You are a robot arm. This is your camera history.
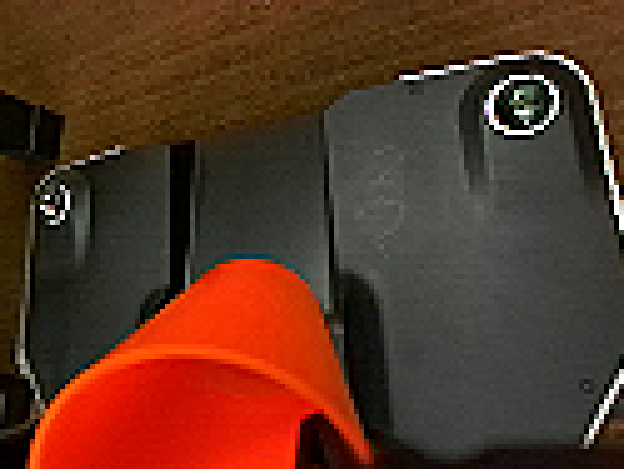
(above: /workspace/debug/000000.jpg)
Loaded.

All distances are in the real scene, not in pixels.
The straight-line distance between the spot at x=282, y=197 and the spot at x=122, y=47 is 18 in.
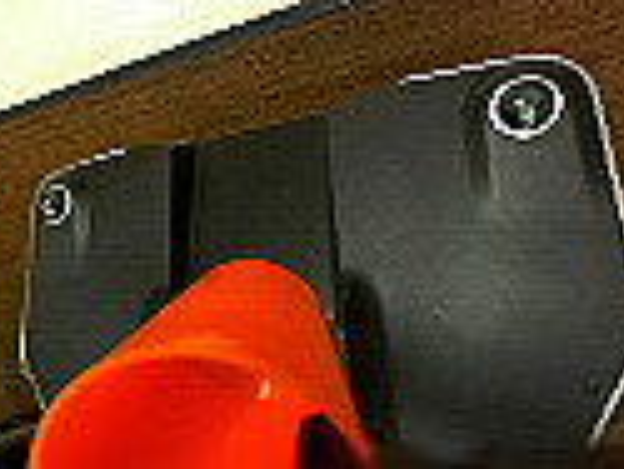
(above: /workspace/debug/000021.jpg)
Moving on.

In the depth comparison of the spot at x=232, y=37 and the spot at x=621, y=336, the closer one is the spot at x=621, y=336.
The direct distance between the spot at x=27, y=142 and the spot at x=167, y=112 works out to 15 in.
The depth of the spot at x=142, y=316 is 20 in.
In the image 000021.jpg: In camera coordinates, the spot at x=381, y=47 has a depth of 28 in.
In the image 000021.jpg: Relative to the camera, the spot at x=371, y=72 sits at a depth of 29 in.
